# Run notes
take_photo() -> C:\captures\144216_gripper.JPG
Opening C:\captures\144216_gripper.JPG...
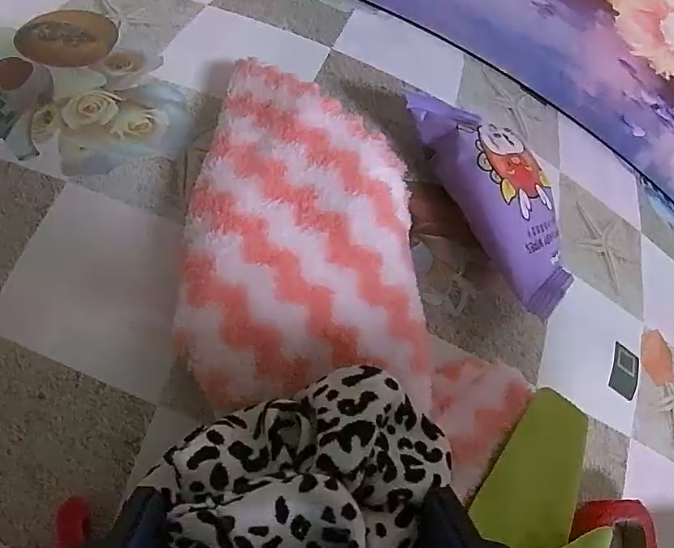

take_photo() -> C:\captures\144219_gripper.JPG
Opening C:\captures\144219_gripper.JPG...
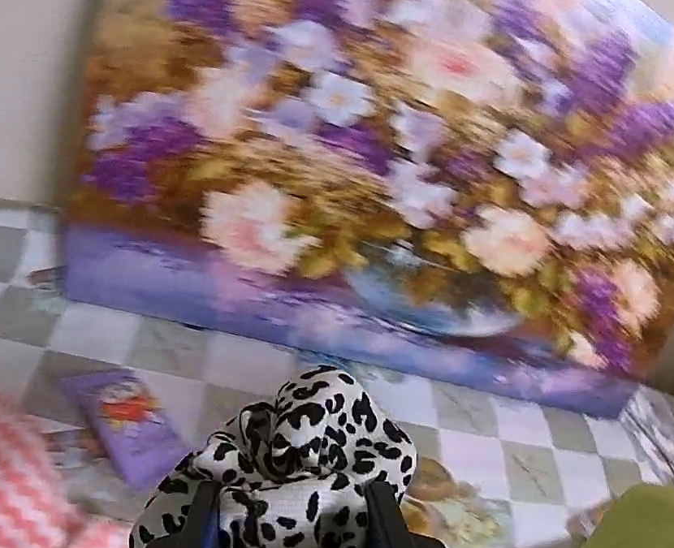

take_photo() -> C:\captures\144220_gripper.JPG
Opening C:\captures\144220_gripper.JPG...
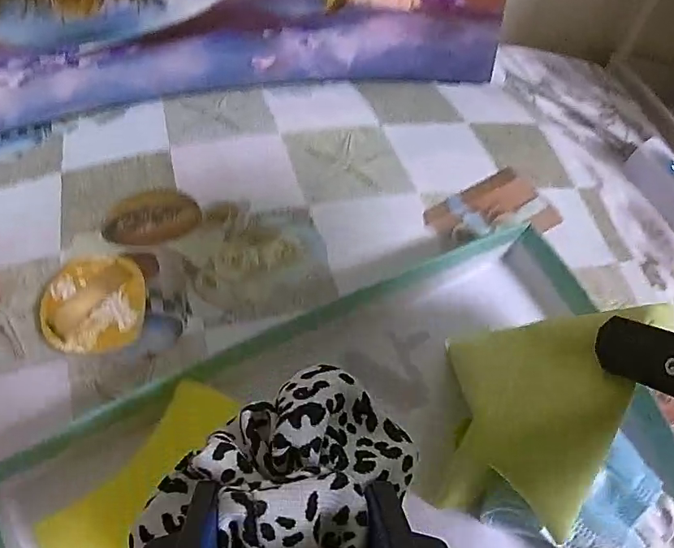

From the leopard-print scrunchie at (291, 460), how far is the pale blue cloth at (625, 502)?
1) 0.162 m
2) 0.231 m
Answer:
1)
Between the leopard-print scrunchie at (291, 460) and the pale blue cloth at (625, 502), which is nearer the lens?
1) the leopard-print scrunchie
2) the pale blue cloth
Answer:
1)
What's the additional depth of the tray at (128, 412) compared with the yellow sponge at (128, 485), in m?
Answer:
0.027 m.
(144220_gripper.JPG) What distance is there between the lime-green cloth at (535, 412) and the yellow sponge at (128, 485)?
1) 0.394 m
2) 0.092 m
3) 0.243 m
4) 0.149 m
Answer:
4)
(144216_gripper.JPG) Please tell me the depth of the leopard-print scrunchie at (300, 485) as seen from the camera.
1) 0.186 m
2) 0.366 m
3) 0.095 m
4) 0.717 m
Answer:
3)
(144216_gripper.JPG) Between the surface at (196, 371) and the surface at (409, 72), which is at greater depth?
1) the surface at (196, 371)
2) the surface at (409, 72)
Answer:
2)
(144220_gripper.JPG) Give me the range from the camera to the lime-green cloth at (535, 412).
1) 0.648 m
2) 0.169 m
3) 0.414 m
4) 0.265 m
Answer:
2)
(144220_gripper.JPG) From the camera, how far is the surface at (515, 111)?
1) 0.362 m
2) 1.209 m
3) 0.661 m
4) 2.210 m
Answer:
1)
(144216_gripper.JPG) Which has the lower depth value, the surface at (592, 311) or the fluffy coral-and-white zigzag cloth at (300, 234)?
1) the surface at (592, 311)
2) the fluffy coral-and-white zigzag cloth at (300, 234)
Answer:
2)
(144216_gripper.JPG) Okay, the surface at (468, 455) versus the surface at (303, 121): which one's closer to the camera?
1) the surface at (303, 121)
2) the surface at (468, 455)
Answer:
2)
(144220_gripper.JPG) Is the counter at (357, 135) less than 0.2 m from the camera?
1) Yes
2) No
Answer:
2)
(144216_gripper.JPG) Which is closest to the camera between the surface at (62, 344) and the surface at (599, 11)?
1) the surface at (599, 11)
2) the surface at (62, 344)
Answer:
2)
